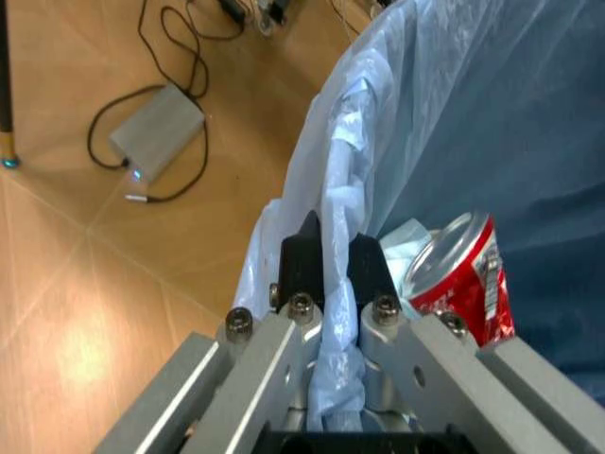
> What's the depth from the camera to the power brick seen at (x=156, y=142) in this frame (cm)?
87.6 centimetres.
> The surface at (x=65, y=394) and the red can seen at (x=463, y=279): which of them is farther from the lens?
The surface at (x=65, y=394).
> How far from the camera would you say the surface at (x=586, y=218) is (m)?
0.174 metres.
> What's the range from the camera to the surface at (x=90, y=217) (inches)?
30.4 inches.
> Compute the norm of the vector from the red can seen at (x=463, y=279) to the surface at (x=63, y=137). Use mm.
984 millimetres.
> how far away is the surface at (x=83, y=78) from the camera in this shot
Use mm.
890 millimetres.
